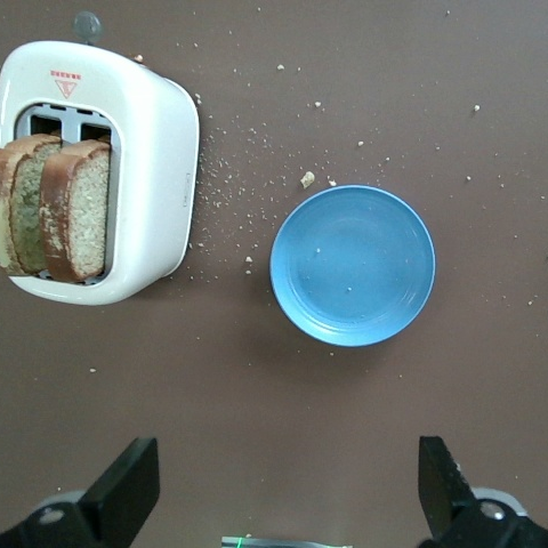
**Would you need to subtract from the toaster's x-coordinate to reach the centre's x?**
No.

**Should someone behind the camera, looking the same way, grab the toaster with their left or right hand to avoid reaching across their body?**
Left.

